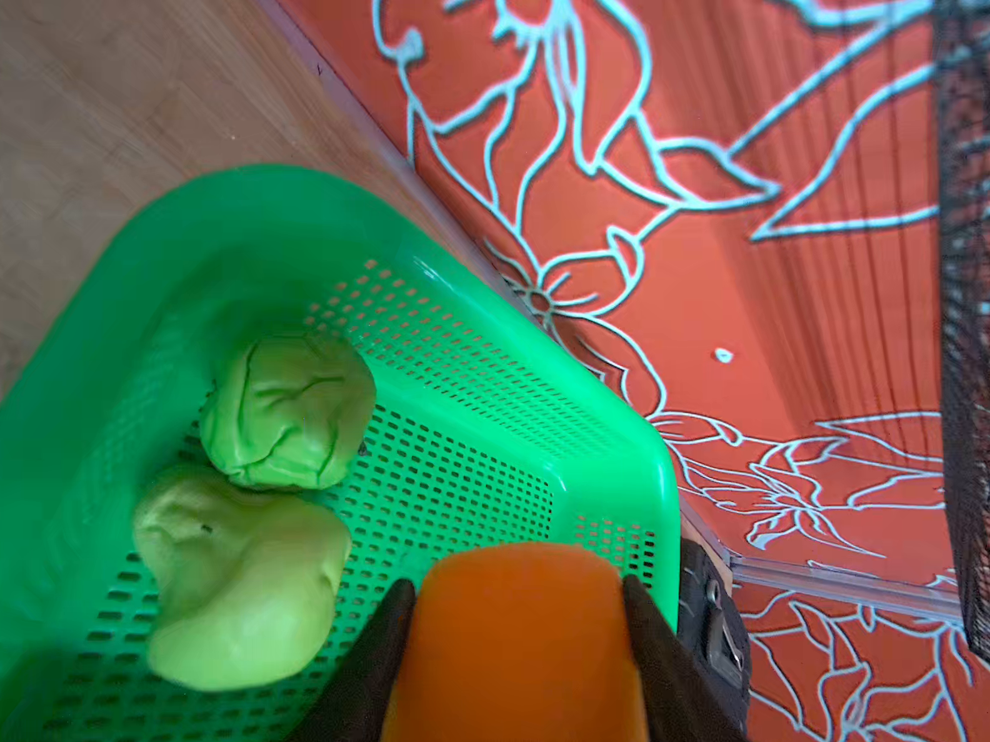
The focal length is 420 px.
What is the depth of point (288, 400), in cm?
16.3
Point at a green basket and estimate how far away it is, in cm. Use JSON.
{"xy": [509, 451], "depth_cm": 34.4}
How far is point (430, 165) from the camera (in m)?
0.32
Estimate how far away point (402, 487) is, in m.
0.27
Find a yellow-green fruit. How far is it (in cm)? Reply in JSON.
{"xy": [246, 555], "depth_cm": 15.1}
